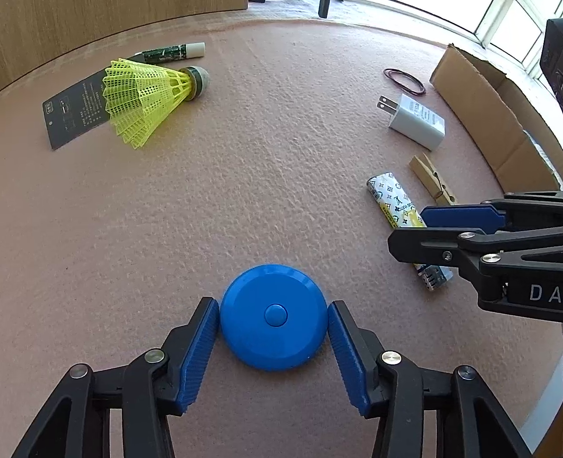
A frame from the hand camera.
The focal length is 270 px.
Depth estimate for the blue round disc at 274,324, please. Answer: Approx. 4.4 inches
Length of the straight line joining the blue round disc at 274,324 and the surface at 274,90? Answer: Approx. 7.2 inches
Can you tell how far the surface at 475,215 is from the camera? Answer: Approx. 5.1 inches
